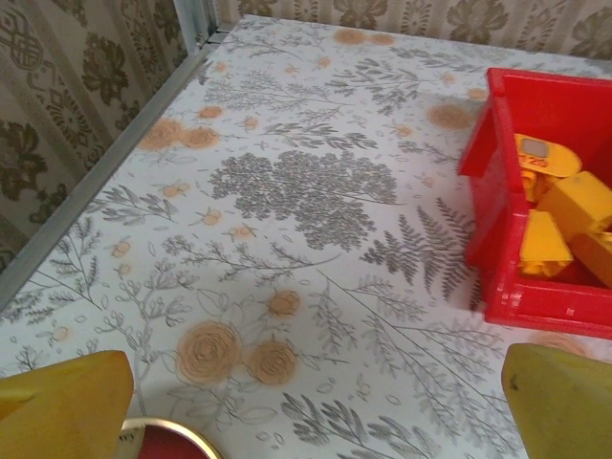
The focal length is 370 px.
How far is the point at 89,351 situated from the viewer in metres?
0.231

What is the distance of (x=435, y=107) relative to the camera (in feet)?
1.233

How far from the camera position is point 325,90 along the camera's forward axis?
394mm

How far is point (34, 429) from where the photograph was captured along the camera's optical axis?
0.065 meters

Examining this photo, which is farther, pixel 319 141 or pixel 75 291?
pixel 319 141

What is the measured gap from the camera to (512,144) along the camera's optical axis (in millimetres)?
225

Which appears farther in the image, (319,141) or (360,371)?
(319,141)

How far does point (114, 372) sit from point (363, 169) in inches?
10.55

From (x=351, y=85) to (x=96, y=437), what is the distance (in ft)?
1.267

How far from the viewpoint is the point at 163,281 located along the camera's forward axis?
0.850ft

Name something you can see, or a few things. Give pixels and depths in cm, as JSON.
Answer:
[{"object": "gold-rimmed red disc", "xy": [167, 443], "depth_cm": 17.5}, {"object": "yellow legos", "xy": [564, 205], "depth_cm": 26.5}]

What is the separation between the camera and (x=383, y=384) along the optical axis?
218 mm

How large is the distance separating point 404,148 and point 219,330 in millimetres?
225

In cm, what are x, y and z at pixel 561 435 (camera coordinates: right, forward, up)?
(5.0, 7.3, -4.1)

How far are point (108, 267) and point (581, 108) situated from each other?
368 mm

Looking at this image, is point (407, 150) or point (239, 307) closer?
point (239, 307)

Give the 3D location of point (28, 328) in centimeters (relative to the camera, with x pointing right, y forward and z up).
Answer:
(-18.2, 23.9, -6.4)

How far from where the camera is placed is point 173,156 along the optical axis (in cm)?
33.5
